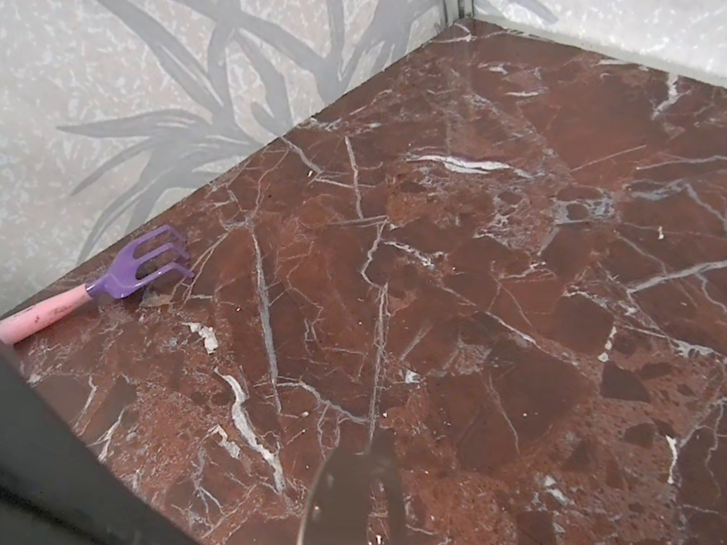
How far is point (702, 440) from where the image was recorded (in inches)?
12.41

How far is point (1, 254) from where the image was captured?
59.4cm

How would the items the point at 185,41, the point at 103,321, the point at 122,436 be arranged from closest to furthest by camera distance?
the point at 122,436
the point at 103,321
the point at 185,41

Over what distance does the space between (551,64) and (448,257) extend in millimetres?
271

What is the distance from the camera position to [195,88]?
25.49 inches

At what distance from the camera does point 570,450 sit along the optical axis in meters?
0.326

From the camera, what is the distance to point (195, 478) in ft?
1.193

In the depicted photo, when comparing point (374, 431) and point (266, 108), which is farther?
point (266, 108)

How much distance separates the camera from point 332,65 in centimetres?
73.4

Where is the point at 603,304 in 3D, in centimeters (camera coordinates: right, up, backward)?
(15.9, -2.3, -39.1)

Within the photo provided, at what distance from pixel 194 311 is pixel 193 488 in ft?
0.565

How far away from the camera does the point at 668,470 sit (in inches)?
12.11

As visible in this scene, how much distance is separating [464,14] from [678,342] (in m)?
0.554

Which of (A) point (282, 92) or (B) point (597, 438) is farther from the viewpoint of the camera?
(A) point (282, 92)

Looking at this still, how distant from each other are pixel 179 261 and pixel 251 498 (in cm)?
27.7

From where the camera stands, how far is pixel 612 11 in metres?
0.620

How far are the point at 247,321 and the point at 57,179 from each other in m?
0.322

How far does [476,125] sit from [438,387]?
293mm

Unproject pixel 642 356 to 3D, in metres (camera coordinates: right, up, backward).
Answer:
(0.170, -0.051, -0.358)

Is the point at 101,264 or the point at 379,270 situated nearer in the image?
the point at 379,270

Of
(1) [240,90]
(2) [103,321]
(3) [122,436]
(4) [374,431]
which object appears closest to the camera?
(4) [374,431]

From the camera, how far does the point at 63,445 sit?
0.076 m

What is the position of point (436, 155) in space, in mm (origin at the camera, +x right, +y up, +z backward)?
(66, 103, -557)
